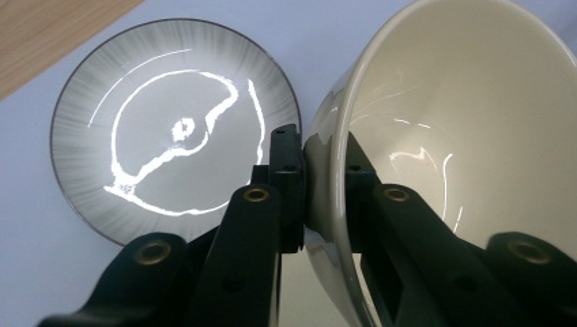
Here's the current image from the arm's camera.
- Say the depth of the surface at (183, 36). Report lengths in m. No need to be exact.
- That's 0.24 m.
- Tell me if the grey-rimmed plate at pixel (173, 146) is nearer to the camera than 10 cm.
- No.
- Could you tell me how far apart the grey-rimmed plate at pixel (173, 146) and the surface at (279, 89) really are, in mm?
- Approximately 98 mm.
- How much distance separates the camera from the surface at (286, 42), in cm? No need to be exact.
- About 27 cm from the camera.
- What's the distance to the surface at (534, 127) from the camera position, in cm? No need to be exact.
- The surface at (534, 127) sits about 14 cm away.
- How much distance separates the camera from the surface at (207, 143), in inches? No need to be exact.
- Close to 10 in.
